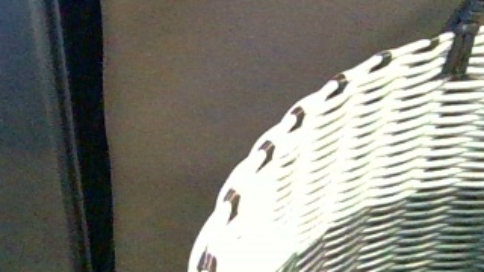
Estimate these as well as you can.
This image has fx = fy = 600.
left or right to line up w/ the white woven basket @ x=357, y=173?
Answer: right
Find the depth of the white woven basket @ x=357, y=173.
Answer: 0.342 meters
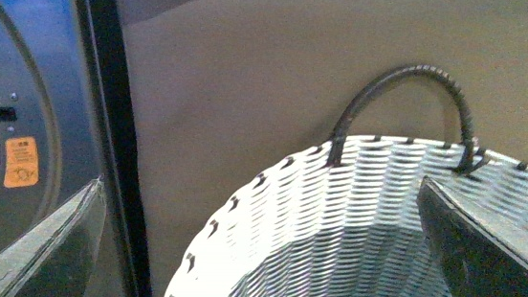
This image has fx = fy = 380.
left or right to line up w/ the white woven basket @ x=346, y=223?
Answer: right
Find the depth of the white woven basket @ x=346, y=223.
Answer: 0.415 meters
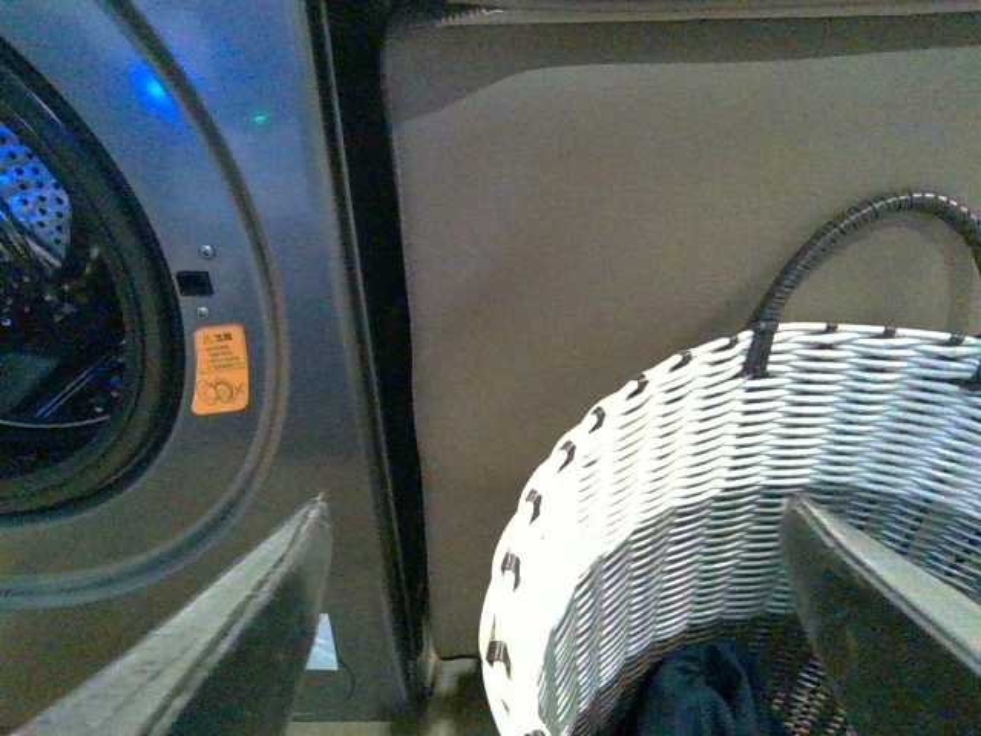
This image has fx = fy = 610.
left or right to line up w/ the white basket @ x=690, y=462?
Answer: right
Find the depth of the white basket @ x=690, y=462.
Answer: 0.361 meters
